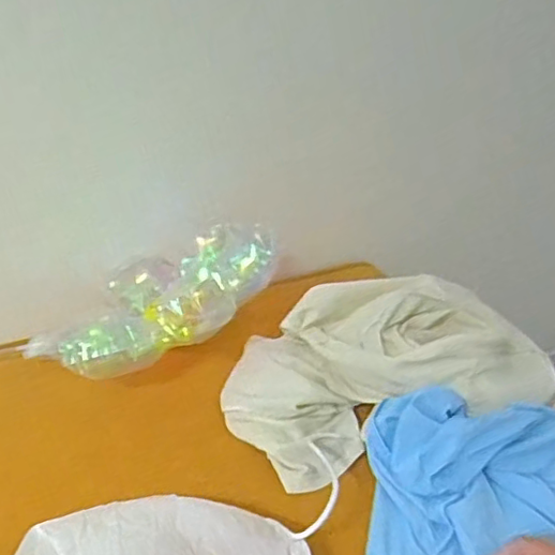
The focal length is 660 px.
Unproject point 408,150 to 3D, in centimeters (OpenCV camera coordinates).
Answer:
(25.8, -24.4, 141.4)

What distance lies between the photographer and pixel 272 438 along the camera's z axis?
67.9 cm

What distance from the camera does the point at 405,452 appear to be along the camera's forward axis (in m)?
0.634

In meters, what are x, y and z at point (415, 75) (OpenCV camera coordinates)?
(0.250, -0.364, 1.335)

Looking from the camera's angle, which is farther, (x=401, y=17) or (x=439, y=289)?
(x=401, y=17)

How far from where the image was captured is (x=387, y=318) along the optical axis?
0.755 m

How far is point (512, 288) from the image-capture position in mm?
1438

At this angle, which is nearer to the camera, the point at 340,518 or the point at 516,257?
the point at 340,518

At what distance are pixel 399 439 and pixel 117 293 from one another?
1.514 ft

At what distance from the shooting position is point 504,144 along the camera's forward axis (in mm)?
1291

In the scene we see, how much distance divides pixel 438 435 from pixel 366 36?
3.090 feet

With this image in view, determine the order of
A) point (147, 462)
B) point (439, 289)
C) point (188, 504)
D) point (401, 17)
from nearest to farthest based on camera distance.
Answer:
point (188, 504)
point (147, 462)
point (439, 289)
point (401, 17)

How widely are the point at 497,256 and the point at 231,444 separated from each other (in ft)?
2.961

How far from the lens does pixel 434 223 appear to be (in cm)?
146.2

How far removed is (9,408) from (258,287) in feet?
1.071

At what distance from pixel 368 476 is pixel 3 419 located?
0.418 metres

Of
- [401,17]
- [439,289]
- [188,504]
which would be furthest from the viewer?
[401,17]

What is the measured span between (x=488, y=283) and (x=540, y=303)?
0.116m

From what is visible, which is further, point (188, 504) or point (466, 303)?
point (466, 303)

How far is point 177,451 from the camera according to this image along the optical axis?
0.704 meters

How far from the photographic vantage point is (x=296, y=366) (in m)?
0.760

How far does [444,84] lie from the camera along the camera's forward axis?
51.63 inches

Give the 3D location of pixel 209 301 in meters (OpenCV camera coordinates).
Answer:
(-0.077, 0.029, 0.741)
